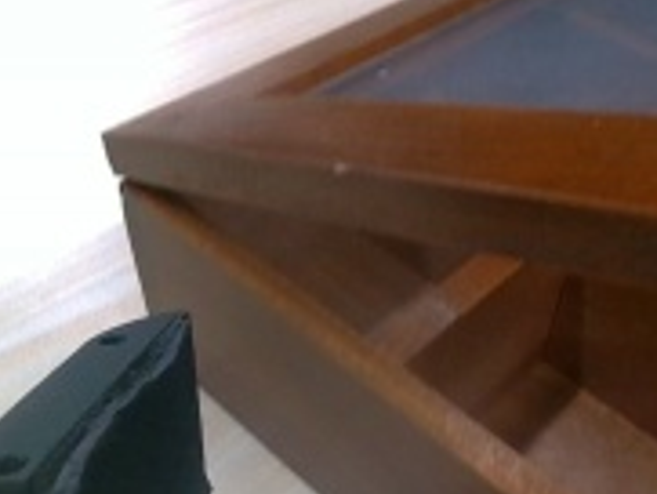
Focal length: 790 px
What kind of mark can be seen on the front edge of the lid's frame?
There is a small pale spot on the front edge of the frame.
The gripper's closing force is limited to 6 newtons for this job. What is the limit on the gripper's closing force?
The closing force is limited to 6 newtons.
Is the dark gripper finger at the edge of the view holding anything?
No, it does not appear to be holding anything.
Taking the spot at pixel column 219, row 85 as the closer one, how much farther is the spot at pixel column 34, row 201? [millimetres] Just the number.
57
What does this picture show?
A brown wooden box with dividers inside and a framed, clear-looking panel in its lid sits partly open on a pale surface, with a dark gripper finger nearby.
